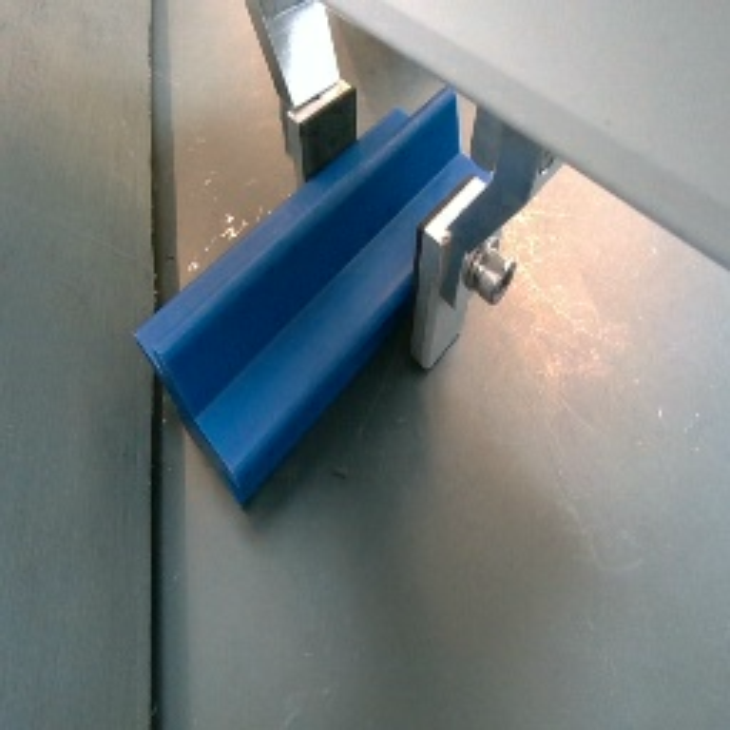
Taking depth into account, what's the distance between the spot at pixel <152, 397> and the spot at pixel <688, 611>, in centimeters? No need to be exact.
14cm.

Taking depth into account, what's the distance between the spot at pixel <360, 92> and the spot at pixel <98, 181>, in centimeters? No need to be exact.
11cm.

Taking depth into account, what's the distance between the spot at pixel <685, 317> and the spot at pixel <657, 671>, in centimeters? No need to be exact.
9cm.

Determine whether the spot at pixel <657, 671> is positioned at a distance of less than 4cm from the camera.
No.

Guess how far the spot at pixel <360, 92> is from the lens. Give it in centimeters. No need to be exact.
20cm.

